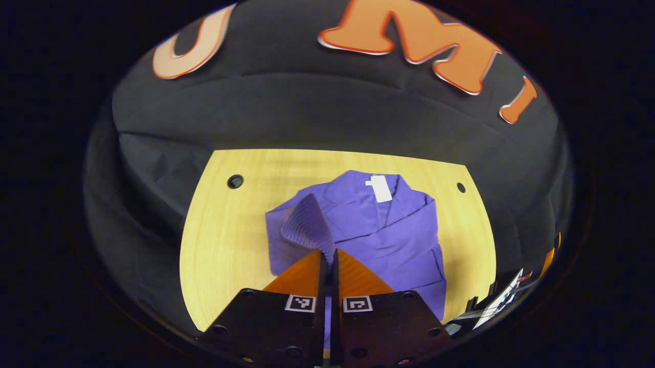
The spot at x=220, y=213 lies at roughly 41.4 centimeters from the camera.
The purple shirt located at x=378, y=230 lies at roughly 42.6 centimeters from the camera.
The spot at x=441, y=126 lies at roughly 40.9 centimeters from the camera.
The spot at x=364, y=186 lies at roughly 50.8 centimeters from the camera.
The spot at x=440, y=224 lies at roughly 45.5 centimeters from the camera.
